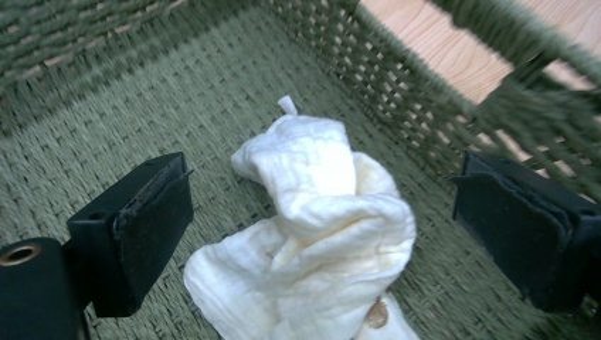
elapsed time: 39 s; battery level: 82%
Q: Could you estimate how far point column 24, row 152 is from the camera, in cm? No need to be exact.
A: About 21 cm.
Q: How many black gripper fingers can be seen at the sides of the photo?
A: Two
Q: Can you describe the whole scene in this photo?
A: A crumpled cream cloth lies on the bottom of a green woven basket. Two black gripper fingers reach in from the left and right sides. A light wood-look surface is visible beyond the basket at the top right.
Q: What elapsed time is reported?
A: 39 s
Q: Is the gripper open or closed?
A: The gripper is open.
